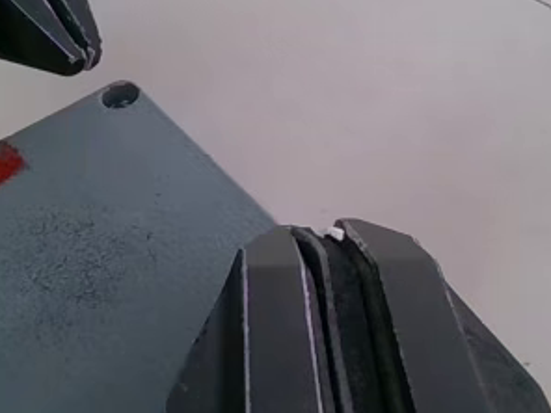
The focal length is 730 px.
How far away from the viewer does the spot at (125, 114) sit, in cm? Round it. Around 14 cm
How far does the camera sit from the spot at (30, 328), in cm? Round it. Around 11 cm
What's the distance between the spot at (12, 173) and the spot at (295, 397), in cm? Round it. Around 9 cm
